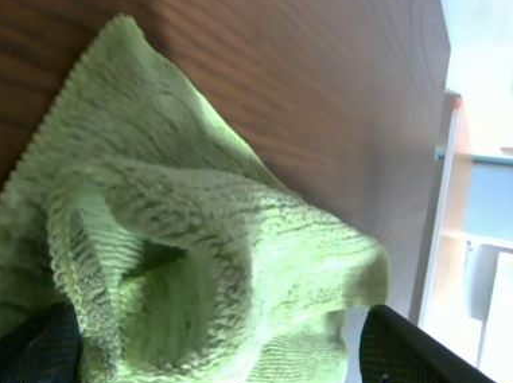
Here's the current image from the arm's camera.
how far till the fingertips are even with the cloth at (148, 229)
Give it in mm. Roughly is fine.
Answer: I'd say 14 mm.
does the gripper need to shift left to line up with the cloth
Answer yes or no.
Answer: Yes
